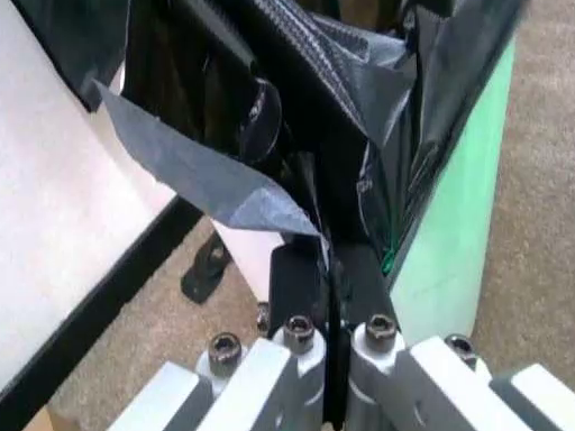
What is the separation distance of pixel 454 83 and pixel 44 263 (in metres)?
0.482

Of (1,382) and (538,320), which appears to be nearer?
(538,320)

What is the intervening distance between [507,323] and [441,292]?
0.482ft

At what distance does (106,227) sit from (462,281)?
1.417ft

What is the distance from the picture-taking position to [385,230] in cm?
12.3

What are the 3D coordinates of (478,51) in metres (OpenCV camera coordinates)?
(0.066, -0.042, 0.126)

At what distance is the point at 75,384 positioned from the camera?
0.476 meters

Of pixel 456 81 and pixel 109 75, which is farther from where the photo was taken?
pixel 109 75

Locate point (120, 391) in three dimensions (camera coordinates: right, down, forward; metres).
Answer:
(-0.208, 0.165, 0.448)

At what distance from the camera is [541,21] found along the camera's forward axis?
0.567 m

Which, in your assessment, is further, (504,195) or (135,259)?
(135,259)

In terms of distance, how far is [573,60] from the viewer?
19.76 inches

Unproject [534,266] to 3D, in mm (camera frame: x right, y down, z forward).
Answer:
(248, 39, 365)

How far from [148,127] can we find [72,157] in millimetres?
396

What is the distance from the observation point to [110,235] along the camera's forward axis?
49.1 cm

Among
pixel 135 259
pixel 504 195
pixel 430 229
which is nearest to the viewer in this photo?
pixel 430 229

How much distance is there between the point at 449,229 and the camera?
0.710ft

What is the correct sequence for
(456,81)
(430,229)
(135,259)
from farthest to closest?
(135,259) → (430,229) → (456,81)

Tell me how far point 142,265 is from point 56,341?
0.129 metres

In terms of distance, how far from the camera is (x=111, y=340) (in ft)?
1.630

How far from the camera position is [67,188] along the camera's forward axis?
44.2cm

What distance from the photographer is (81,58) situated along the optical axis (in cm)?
36.7

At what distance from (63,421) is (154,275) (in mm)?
183
